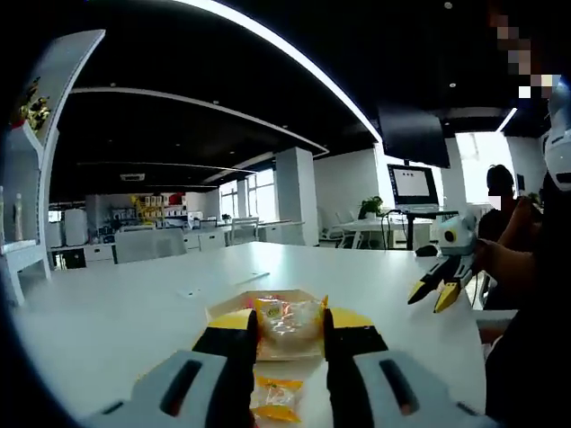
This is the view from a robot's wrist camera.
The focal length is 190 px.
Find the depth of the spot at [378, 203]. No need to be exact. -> Approximately 2826 mm.
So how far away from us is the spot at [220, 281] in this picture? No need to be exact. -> Around 519 mm.
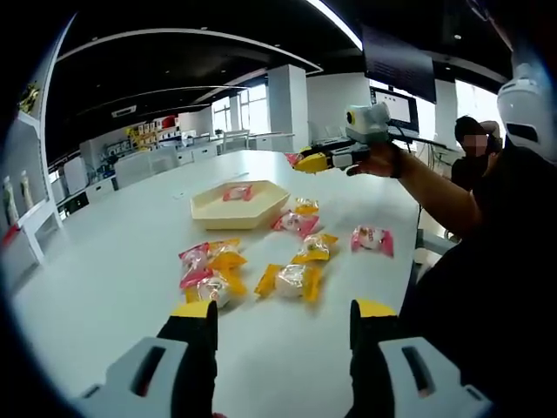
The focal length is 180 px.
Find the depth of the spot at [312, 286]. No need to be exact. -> Approximately 175 mm.
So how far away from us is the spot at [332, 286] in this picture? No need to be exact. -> Around 195 mm.
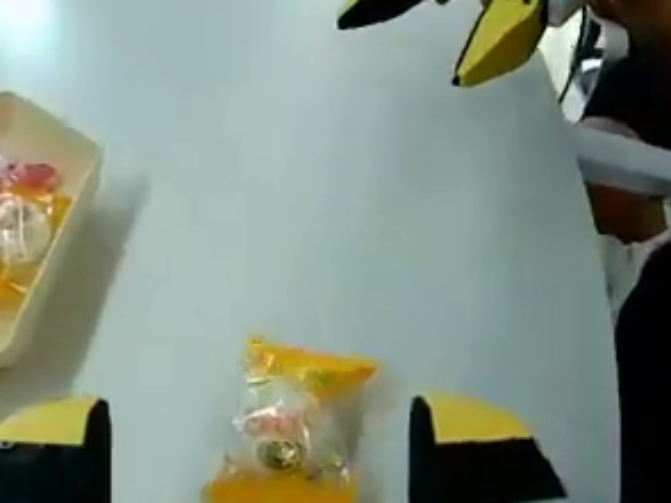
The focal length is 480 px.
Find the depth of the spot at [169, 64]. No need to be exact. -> Approximately 315 mm.
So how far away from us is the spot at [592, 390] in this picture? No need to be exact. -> Around 177 mm.
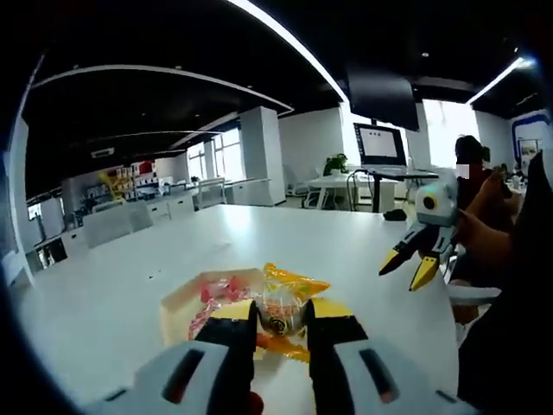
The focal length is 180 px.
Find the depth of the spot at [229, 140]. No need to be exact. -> Approximately 5205 mm.
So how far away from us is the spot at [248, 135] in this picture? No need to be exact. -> Around 4063 mm.
